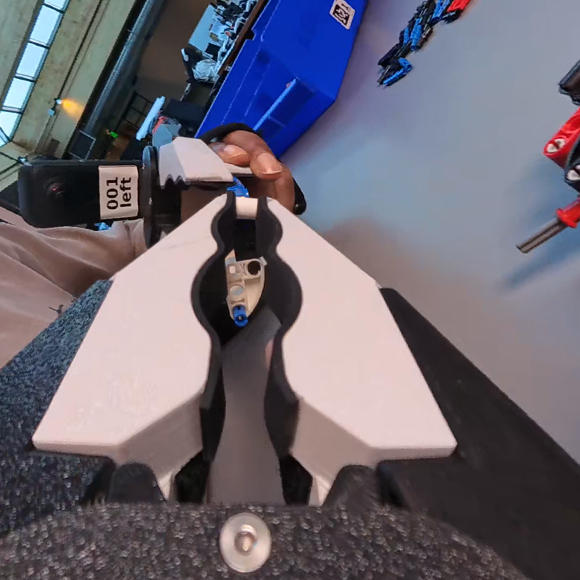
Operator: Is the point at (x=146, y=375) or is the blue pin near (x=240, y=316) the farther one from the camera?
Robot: the blue pin near (x=240, y=316)
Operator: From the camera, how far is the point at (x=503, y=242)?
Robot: 0.177 m
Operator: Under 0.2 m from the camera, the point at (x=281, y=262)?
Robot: yes
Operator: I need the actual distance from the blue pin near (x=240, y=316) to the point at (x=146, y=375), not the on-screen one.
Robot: 0.124 m
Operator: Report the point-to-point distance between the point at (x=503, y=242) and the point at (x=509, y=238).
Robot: 0.003 m
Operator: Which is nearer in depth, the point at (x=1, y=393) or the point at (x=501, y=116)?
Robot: the point at (x=1, y=393)
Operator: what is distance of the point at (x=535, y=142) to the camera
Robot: 0.186 m
